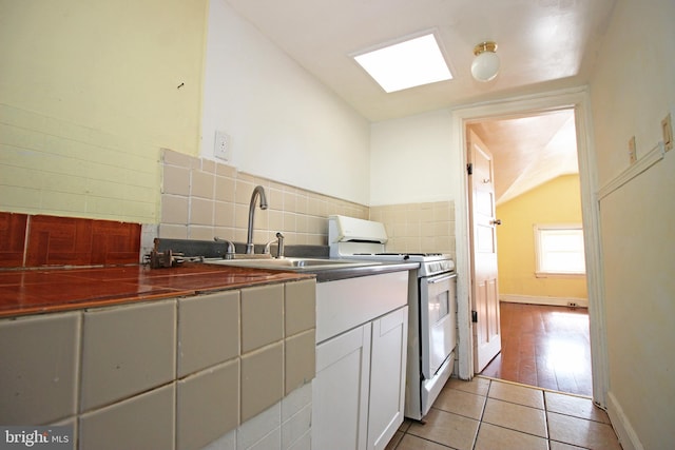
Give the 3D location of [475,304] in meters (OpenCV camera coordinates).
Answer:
(1.07, 0.62, 2.37)

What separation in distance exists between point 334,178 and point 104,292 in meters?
1.90

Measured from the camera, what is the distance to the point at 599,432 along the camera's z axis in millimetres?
1596

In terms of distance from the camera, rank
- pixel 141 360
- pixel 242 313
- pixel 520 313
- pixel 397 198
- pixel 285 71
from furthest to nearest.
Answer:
pixel 520 313 > pixel 397 198 > pixel 285 71 > pixel 242 313 > pixel 141 360

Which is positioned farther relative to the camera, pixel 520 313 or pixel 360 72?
pixel 520 313

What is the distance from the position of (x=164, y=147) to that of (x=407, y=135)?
6.58 feet

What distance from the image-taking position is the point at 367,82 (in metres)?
2.13

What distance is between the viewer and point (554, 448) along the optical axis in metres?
1.47

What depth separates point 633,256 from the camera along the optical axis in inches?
52.6

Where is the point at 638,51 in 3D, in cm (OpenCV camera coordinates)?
(119, -69, 121)

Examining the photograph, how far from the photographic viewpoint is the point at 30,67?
2.86ft

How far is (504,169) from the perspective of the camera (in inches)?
160

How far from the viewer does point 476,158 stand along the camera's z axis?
2604 mm

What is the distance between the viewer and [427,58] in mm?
1859

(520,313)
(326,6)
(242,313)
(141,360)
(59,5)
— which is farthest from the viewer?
(520,313)

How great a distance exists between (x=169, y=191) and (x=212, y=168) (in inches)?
8.8

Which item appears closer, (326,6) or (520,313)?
(326,6)

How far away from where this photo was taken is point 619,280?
5.08 feet

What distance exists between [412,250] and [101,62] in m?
2.20

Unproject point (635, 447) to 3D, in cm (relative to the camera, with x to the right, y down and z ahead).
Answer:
(126, 94, 128)

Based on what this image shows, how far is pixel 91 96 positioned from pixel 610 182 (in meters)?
2.36

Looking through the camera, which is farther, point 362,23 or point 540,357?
point 540,357

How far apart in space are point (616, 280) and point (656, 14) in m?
1.22
